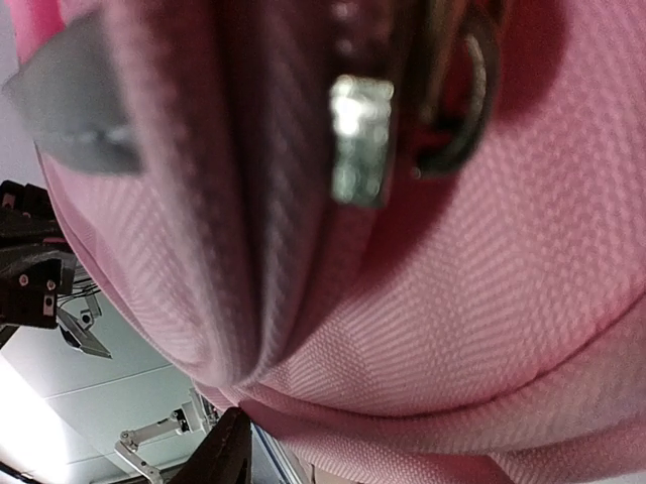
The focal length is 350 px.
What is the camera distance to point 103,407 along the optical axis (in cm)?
178.9

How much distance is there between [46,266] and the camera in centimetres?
17.7

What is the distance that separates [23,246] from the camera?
0.148 m

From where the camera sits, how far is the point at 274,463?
0.364 metres

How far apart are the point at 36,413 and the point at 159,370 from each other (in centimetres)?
98.5

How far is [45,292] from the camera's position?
186mm

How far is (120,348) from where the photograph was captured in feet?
5.307

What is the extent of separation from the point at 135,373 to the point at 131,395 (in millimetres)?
237

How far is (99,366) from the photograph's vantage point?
1607 millimetres

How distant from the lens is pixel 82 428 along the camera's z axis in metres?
1.805

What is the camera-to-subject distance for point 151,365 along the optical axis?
178.2 centimetres

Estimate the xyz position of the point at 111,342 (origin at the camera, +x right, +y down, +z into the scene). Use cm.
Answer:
(-107.8, 52.4, 156.9)

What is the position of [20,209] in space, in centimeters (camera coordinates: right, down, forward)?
(-21.4, -2.5, 18.8)

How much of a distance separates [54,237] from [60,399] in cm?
225.3

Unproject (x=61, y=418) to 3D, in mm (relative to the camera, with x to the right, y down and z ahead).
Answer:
(-1697, 1172, 1677)
